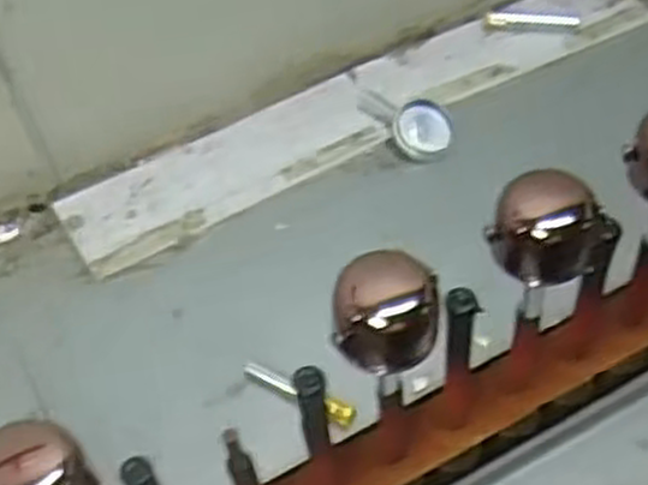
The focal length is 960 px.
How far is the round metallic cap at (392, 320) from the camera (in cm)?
50.7
